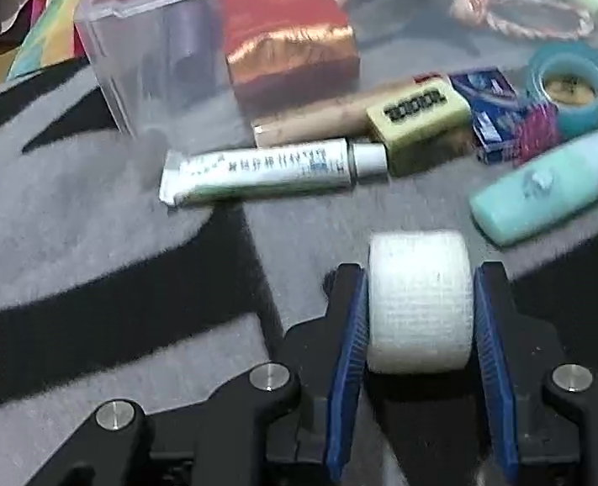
Compute the depth of the tan cylinder at (x=315, y=124) in camera coordinates. Measure in meters. Reply in plain English. -> Looks like 0.195 m.
Depth estimate for pixel (x=131, y=97), please. Measure in meters. Reply in plain English. -> 0.177 m, roughly.
is there a small blue packet here
Return a boolean. -> true
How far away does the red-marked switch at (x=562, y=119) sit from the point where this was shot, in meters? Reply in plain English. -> I can't find the red-marked switch in this picture.
Locate a mint green bottle with one point. -> (x=555, y=183)
